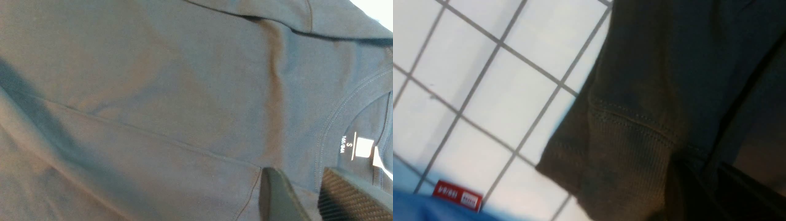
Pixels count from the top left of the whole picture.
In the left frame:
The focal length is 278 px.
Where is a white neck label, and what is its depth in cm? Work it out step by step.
Position in the image: (364, 147)
Endpoints: (341, 140), (370, 154)
Apparent size = √((370 - 341)² + (154 - 140)²) = 32 px
Physical size ≈ 3.7 cm
Distance = focal length · physical size / apparent size = 278 · 3.7 / 32 = 32.1 cm
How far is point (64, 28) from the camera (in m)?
0.275
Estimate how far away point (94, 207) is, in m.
0.267
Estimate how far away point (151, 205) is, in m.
0.274
